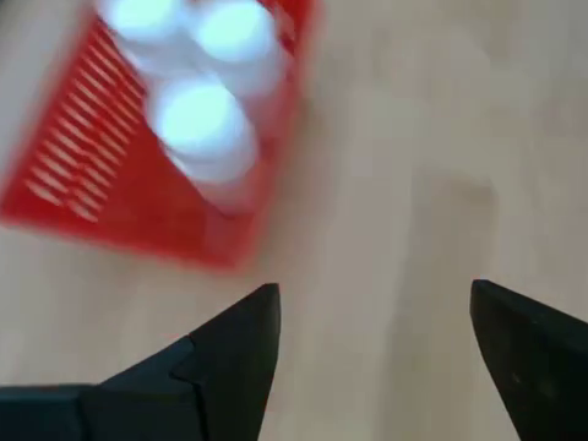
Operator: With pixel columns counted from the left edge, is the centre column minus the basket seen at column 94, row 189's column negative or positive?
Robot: positive
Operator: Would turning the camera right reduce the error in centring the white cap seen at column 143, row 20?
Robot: no
